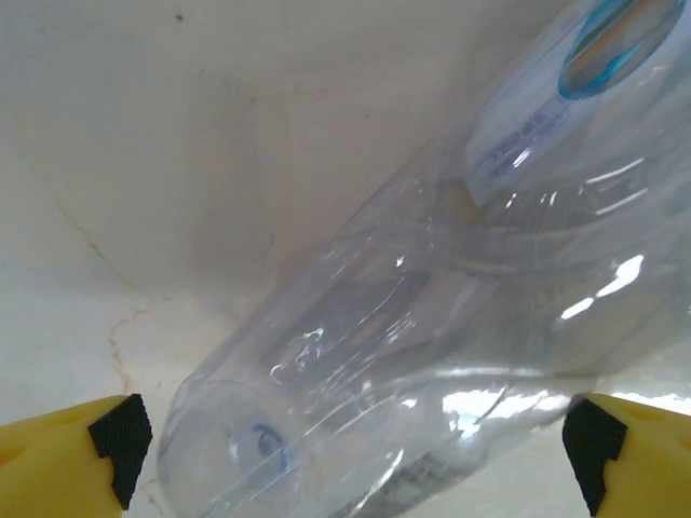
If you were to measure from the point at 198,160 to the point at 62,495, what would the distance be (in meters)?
0.089

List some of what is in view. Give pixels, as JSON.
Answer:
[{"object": "clear bottle", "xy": [432, 325]}]

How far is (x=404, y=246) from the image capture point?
0.116m

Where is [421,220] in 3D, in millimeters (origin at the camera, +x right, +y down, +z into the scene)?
(20, -10, 114)

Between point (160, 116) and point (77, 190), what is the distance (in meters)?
0.042

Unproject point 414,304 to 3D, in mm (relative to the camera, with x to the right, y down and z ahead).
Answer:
(19, 13, 117)

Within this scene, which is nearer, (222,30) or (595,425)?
(595,425)

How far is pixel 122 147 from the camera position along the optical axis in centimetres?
13.3

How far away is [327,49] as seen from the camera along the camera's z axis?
0.364 feet

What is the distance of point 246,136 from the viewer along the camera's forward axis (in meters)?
0.121

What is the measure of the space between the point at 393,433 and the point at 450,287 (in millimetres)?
47

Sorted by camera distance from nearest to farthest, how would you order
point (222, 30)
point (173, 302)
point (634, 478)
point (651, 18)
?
point (634, 478), point (651, 18), point (222, 30), point (173, 302)

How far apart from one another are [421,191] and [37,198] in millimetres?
131

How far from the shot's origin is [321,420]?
0.423 feet

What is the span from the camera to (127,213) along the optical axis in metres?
0.137

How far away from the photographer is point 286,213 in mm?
123

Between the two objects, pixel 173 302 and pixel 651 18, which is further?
pixel 173 302

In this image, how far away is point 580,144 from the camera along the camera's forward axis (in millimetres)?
100
